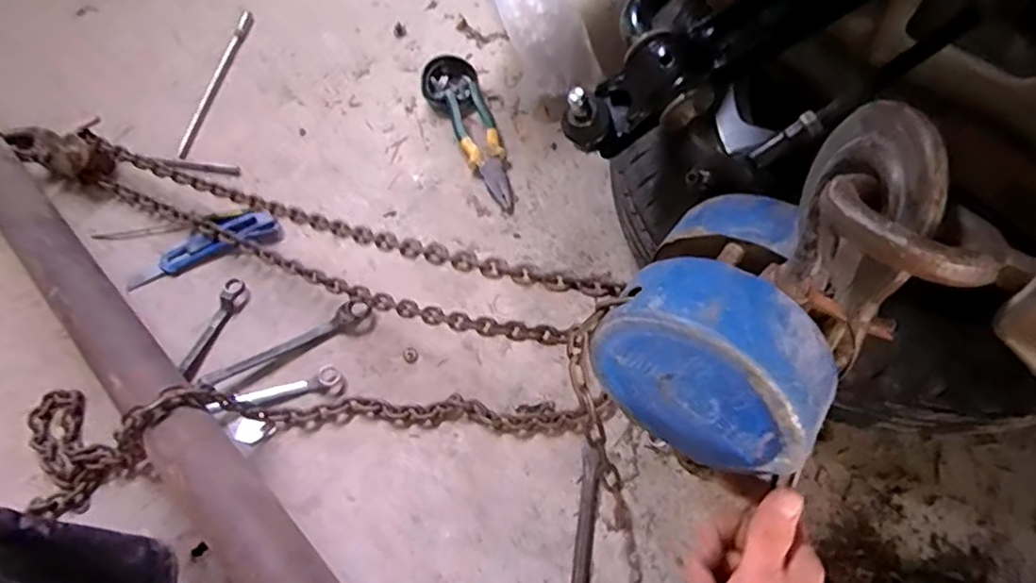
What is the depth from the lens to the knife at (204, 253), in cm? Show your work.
Edge pixels: (126, 284), (282, 232)
True size across the view ≈ 21.2 cm
Size in pixels = √((282 − 126)² + (284 − 232)²) = 164 px
Focal length ≈ 610 px
Depth = focal length × true size / size in pixels = 610 × 21.2 / 164 = 78.9 cm
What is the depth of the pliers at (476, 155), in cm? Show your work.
Edge pixels: (461, 79), (512, 212)
True size across the view ≈ 19.0 cm
Size in pixels = √((512 − 461)² + (212 − 79)²) = 142 px
Depth = focal length × true size / size in pixels = 610 × 19.0 / 142 = 81.6 cm
